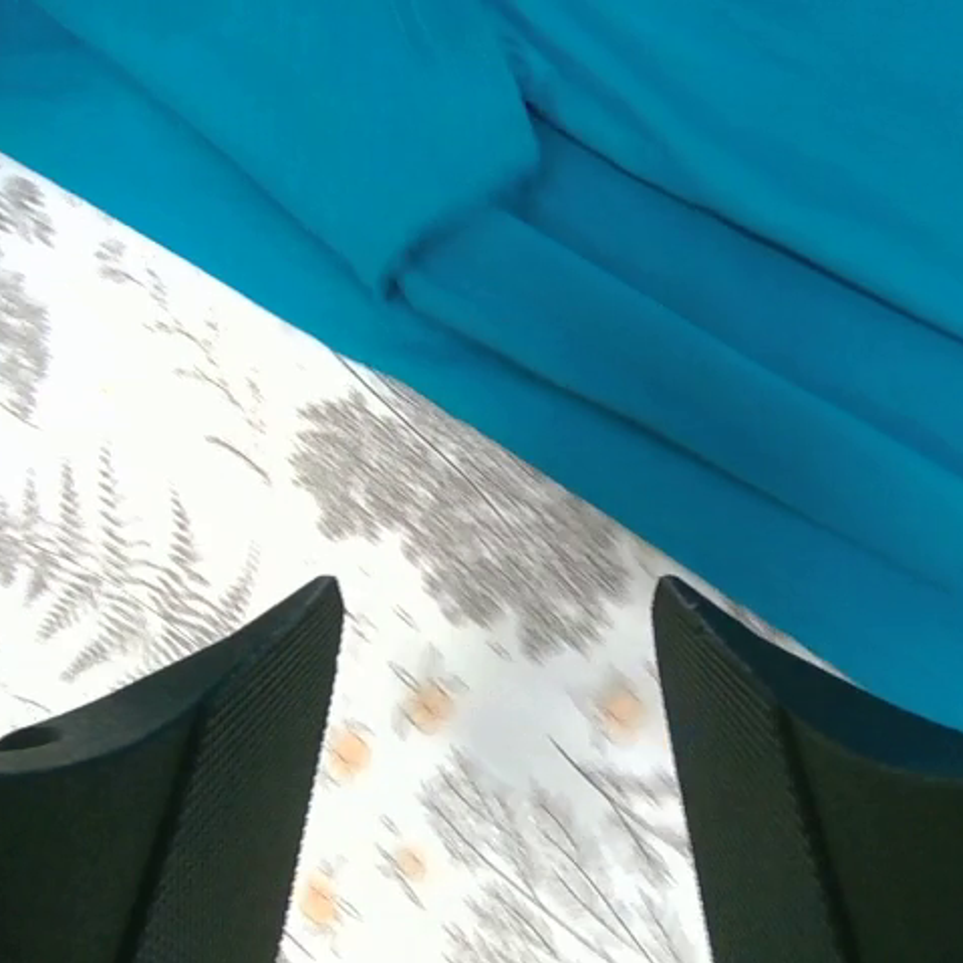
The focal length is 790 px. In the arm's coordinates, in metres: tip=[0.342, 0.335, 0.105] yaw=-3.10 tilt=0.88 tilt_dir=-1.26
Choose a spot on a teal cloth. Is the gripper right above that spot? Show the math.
Teal cloth: pixel (776, 270)
Where the gripper would land: (593, 546)
Error right in the image ≈ 0.050 m
Error up in the image ≈ 0.075 m
Image right, in the arm's axes = (cos(yaw), sin(yaw)) = (cos(-3.10), sin(-3.10)) = (-0.999, -0.042)
Image up, in the arm's axes = (-sin(yaw), cos(yaw)) = (0.042, -0.999)
Move = error right × image right + error up × image up = 0.050 × (-0.999, -0.042) + 0.075 × (0.042, -0.999) = (-0.047, -0.077) m
Target = tip + move = (0.342, 0.335) + (-0.047, -0.077) = (0.295, 0.258) m
Length of the move = √((-0.047)² + (-0.077)²) = 0.090 m
Lined up (within 0.02 m)? 0.090 ≥ 0.02, so no
